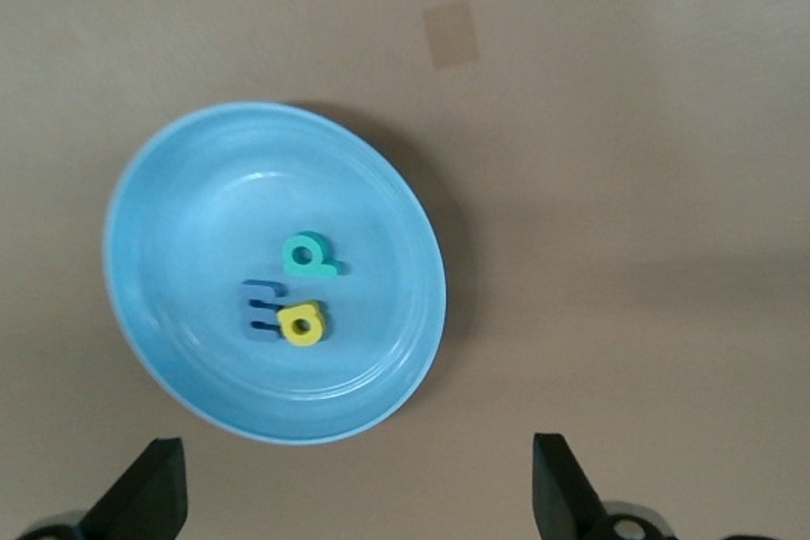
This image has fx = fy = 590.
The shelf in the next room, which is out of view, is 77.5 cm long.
Query: How far ahead along the tool axis is the blue plate at (197, 234) from the TCP? A rough figure will do. Say it as you would aloud.
Result: One hundred eighty-four millimetres
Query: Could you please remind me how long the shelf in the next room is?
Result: It is 77.5 cm long.
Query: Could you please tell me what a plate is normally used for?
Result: A plate is normally used for serving or holding food.
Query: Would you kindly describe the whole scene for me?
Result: A round blue plate sits on a plain tan surface, holding three small letter-like pieces in teal, yellow and blue. Two dark gripper fingers show at the bottom edge of the view.
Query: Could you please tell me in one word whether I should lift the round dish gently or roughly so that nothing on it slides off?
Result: Gently
